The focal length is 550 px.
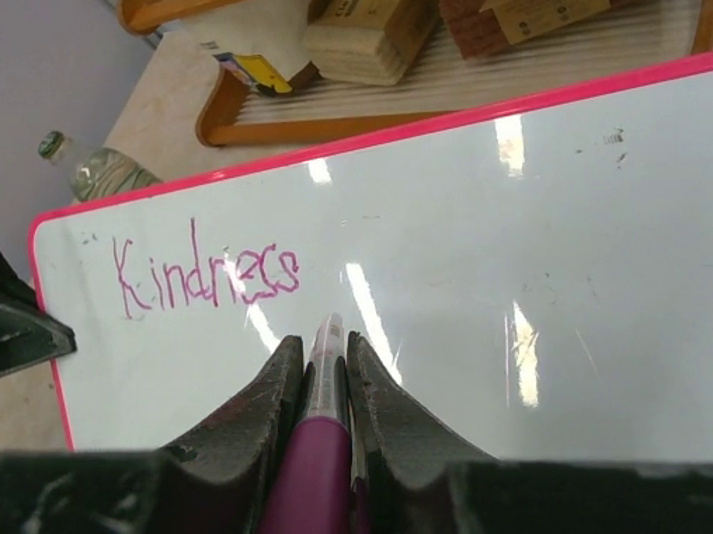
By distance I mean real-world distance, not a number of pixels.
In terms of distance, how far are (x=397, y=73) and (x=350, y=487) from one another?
18.34 inches

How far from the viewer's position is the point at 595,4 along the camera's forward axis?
0.401 meters

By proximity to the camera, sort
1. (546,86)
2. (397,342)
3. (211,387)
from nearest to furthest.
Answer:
1. (397,342)
2. (211,387)
3. (546,86)

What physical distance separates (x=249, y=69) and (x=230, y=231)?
1.115 feet

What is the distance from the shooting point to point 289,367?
0.118 m

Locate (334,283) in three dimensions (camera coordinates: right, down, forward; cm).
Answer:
(-1.0, 0.8, 24.6)

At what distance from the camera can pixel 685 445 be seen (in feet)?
0.591

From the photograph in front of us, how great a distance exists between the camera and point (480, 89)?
46.0 cm

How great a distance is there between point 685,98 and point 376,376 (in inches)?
5.27

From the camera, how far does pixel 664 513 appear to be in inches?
1.28

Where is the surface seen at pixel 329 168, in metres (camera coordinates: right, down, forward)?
(-0.012, -0.043, 0.239)

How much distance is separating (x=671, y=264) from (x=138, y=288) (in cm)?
27.1

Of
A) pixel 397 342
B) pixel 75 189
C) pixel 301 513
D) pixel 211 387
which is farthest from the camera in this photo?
pixel 75 189

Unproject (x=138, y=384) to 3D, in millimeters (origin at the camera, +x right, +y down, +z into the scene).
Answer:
(-134, 72, 333)

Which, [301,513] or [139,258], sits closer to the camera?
[301,513]

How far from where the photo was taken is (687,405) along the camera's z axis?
7.05 inches

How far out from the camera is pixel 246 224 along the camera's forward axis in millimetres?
270

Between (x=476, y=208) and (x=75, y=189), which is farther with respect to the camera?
(x=75, y=189)

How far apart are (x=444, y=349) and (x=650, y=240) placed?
8.5cm

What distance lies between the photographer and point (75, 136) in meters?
0.834

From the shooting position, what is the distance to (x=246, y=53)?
53.8 cm

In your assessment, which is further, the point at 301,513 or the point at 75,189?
the point at 75,189

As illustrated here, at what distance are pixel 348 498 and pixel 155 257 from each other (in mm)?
264
